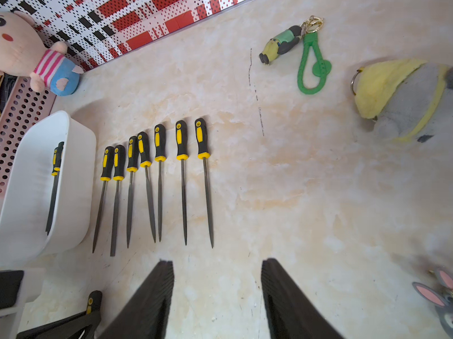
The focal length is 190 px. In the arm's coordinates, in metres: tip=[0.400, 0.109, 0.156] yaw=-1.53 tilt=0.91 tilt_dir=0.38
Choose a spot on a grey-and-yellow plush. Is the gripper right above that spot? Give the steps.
Grey-and-yellow plush: pixel (406, 99)
Spot straight below the gripper: (264, 260)
Offset right in the image ≈ 0.140 m
Offset up in the image ≈ 0.123 m
Image right, in the arm's axes = (cos(yaw), sin(yaw)) = (cos(-1.53), sin(-1.53)) = (0.041, -0.999)
Image up, in the arm's axes = (-sin(yaw), cos(yaw)) = (0.999, 0.041)
Move = offset right × image right + offset up × image up = 0.140 × (0.041, -0.999) + 0.123 × (0.999, 0.041) = (0.129, -0.135) m
Target = tip + move = (0.400, 0.109) + (0.129, -0.135) = (0.529, -0.026) m
Length of the move = √(0.129² + (-0.135)²) = 0.187 m
Lined up (within 0.02 m)? 0.187 ≥ 0.02, so no
